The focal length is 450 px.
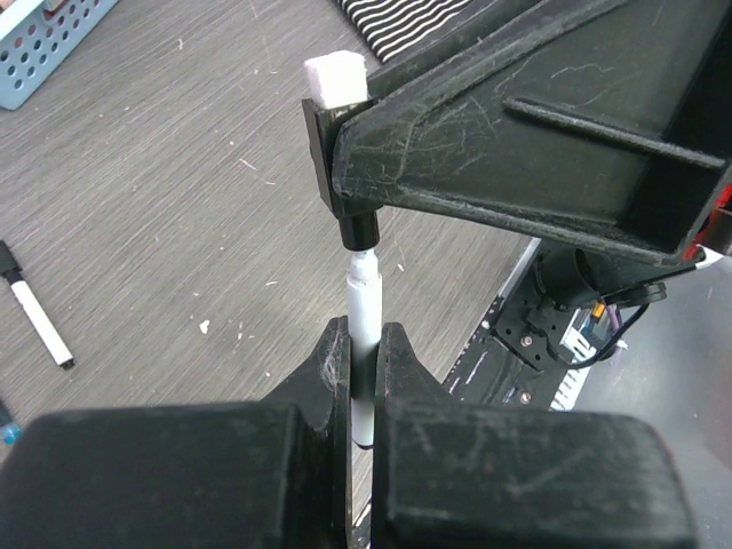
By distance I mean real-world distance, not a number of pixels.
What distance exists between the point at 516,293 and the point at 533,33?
0.406m

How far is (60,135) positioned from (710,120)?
42.5 cm

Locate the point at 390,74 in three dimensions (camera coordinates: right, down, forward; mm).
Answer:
(5, -42, 92)

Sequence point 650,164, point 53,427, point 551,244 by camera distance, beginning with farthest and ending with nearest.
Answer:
point 551,244
point 650,164
point 53,427

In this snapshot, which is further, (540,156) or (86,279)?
(86,279)

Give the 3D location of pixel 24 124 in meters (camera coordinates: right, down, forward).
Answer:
(-0.272, -0.122, 0.353)

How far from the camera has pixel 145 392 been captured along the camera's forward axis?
328mm

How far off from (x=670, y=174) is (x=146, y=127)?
1.315ft

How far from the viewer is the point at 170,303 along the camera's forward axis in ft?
1.154

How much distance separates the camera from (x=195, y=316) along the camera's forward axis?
35.6 centimetres

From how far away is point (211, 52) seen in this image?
430 millimetres

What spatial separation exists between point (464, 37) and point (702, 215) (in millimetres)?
64

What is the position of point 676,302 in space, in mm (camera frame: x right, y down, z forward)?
(381, 32, 544)

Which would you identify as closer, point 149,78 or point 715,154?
point 715,154

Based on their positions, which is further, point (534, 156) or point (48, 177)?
point (48, 177)

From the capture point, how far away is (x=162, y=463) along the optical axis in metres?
0.038

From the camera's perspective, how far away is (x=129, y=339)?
1.099 feet

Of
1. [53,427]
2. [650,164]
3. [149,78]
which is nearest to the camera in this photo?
[53,427]

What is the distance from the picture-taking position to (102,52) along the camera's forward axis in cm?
39.2

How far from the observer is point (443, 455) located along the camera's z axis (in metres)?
0.037

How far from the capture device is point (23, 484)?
0.036 m

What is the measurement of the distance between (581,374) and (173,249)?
41.3 cm

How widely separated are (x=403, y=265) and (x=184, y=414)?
0.397 metres
